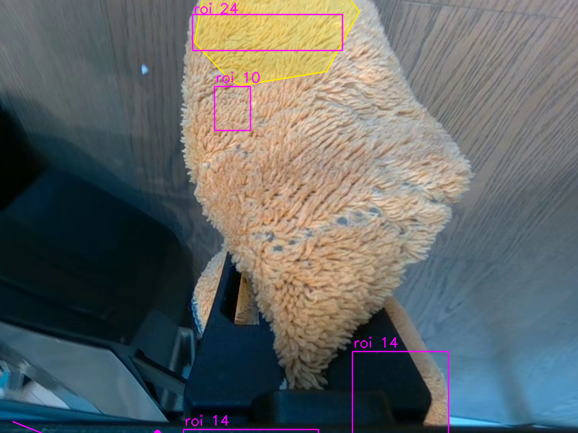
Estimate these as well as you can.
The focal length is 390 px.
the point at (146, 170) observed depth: 46.6 centimeters
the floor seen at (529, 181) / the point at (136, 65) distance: 43.1 centimeters
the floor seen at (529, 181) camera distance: 44.6 centimeters
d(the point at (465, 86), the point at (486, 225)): 20.6 centimeters
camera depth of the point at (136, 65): 36.6 centimeters
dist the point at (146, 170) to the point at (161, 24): 18.4 centimeters
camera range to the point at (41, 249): 29.7 centimeters
